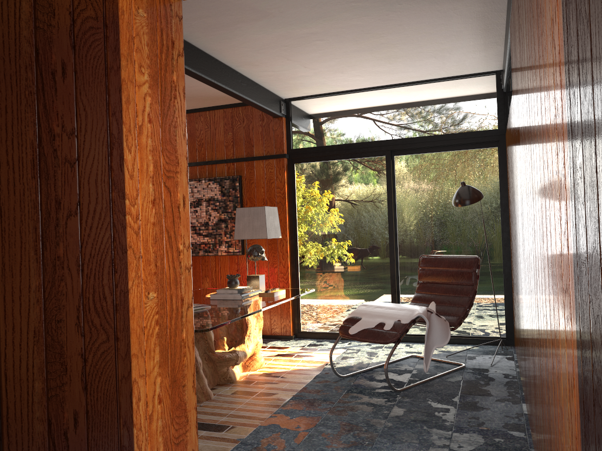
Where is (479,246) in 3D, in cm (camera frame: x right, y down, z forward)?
(171, 20, 499)

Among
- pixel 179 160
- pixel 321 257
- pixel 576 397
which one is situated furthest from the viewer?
pixel 321 257

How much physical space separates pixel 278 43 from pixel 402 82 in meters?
1.68

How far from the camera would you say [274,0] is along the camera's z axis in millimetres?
3227

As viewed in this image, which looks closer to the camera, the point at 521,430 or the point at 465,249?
the point at 521,430

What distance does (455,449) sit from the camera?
2.66 m

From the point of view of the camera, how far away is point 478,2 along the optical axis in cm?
336

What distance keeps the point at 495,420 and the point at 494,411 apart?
0.15 meters

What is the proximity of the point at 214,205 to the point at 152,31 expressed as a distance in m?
4.19

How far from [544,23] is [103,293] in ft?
4.53

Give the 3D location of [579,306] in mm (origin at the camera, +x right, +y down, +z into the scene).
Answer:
(546, 159, 1023)

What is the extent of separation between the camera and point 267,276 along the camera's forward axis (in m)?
5.62

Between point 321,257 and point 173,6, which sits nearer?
point 173,6

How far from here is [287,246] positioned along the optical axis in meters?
5.54

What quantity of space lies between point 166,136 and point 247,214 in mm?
2795

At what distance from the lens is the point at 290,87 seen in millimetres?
5192

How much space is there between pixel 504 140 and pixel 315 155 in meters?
1.85

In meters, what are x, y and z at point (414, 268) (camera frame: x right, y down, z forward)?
(1.14, 0.43, 5.20)

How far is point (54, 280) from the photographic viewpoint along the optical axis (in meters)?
1.21

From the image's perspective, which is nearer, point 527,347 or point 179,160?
point 179,160

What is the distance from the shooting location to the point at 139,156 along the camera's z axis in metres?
1.52

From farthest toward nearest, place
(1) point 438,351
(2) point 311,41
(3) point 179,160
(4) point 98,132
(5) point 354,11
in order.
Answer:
1. (1) point 438,351
2. (2) point 311,41
3. (5) point 354,11
4. (3) point 179,160
5. (4) point 98,132

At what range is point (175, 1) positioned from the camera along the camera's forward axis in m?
1.74
